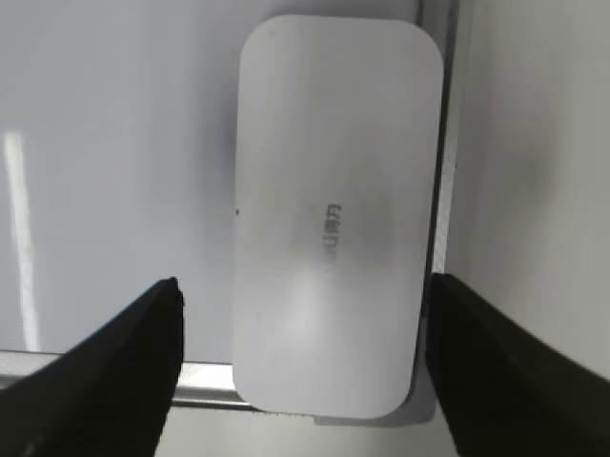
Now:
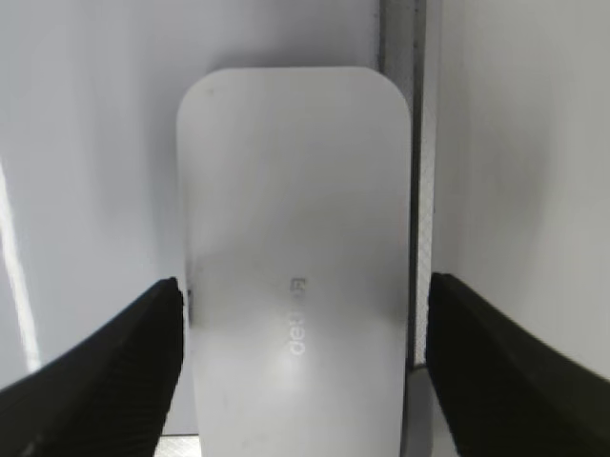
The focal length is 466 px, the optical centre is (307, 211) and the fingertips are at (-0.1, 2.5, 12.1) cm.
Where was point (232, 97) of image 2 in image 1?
[289, 41]
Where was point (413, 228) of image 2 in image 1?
[435, 198]
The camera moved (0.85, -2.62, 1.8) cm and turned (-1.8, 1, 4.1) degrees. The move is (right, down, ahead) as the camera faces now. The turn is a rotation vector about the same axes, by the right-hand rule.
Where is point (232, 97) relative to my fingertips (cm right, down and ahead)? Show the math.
Same point in image 1: (289, 41)
Lens distortion: small
Without the rotation = (289, 41) rotated by (1.8, -1, -4.1) degrees = (268, 26)
Shift in y = 26 − 97 = -71 px
Pixels from centre = 26 − 211 = -185 px
Depth = (focal length × move down − pixels from centre × move ahead) / shift = (466 × (-2.62) − (-185) × 1.8) / (-71) = (-1220.92 − (-333)) / (-71) = -887.92 / (-71) = 12.5 cm
Right of the camera = (x − centre x) × depth / focal length = (232 − 307) × 12.5 / 466 = -2.0 cm
Down from the camera = (y − centre y) × depth / focal length = (97 − 211) × 12.5 / 466 = -3.1 cm
Offset = (right, down, depth) − fingertips = (-2.0, -3.1, 12.5) − (-0.1, 2.5, 12.1) = (-1.9, -5.6, 0.4) cm
Would closing now pinch that exact spot? no
